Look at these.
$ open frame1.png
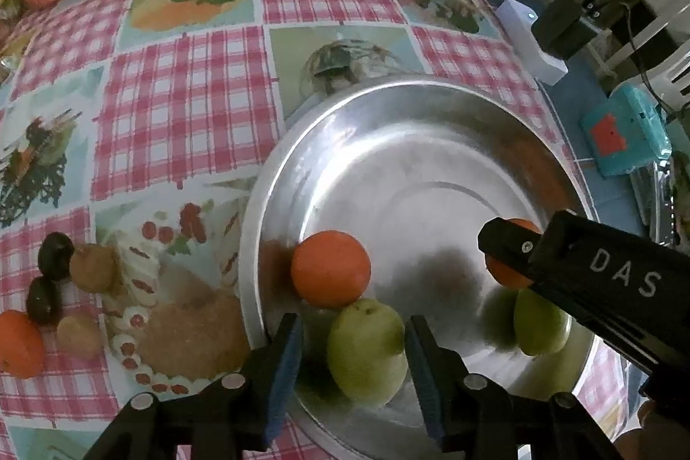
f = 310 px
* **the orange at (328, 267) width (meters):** 0.036
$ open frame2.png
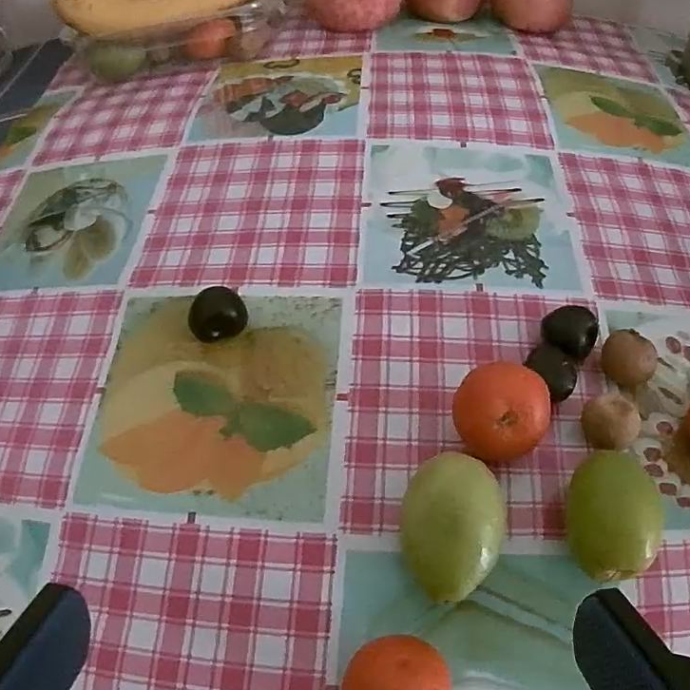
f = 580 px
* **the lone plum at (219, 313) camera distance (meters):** 0.263
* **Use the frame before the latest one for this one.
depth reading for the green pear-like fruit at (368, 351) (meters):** 0.122
